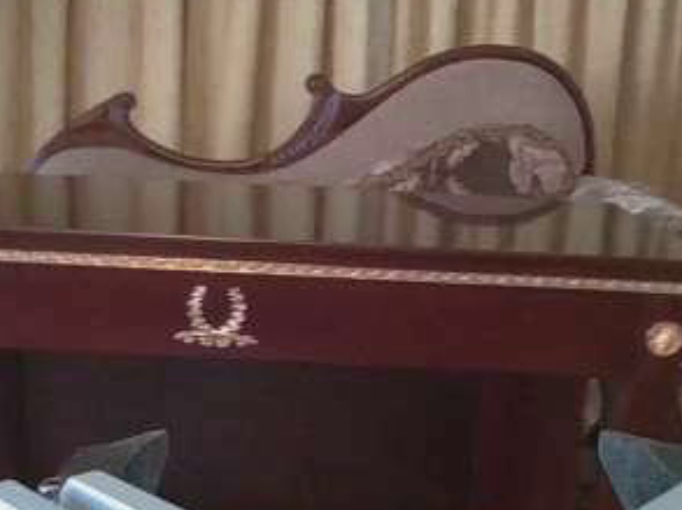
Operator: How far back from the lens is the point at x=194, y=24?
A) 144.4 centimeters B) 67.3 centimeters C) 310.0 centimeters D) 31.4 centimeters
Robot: C) 310.0 centimeters
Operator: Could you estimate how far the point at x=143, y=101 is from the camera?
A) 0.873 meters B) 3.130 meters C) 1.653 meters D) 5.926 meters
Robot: B) 3.130 meters
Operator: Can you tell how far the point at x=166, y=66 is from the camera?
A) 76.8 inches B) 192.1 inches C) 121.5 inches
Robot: C) 121.5 inches
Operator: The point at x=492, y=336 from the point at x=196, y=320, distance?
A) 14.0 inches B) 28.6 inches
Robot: A) 14.0 inches
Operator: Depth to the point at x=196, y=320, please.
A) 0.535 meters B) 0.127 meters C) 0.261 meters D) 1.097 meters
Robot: D) 1.097 meters
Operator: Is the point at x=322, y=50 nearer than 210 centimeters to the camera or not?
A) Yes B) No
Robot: B) No
